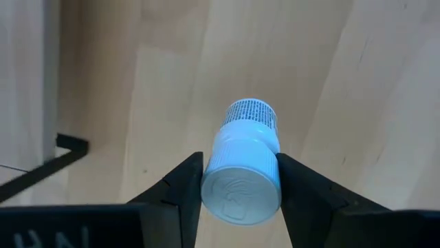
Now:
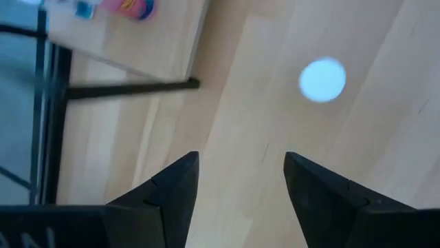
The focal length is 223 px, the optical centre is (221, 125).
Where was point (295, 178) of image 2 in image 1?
on the gripper
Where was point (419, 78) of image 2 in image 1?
[371, 119]
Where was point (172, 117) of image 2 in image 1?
[59, 191]
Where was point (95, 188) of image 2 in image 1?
out of view
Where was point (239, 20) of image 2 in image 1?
[128, 50]
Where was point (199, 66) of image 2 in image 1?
[81, 119]
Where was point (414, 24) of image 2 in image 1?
[360, 51]
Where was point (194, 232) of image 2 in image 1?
out of view
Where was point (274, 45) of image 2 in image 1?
[184, 85]
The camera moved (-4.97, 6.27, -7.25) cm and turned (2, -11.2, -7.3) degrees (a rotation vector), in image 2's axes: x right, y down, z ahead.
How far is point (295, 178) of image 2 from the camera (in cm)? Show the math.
In image 1: it moves with the camera, so can't triangulate
Depth ≈ 9.1 cm
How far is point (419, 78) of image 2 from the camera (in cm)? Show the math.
In image 1: (371, 119)
Lens distortion: small
With the camera's turn undone = (371, 119) rotated by (-2, 11.2, 7.3) degrees = (444, 152)
Disparity in y = 152 - 78 = 74 px
Pixels from centre = 152 - 125 = 27 px
Depth = (focal length · move down - pixels from centre · move ahead) / disparity = (223 · 6.27 - 27 · (-7.25)) / 74 = (1398.21 - (-195.75)) / 74 = 1593.96 / 74 = 21.5 cm
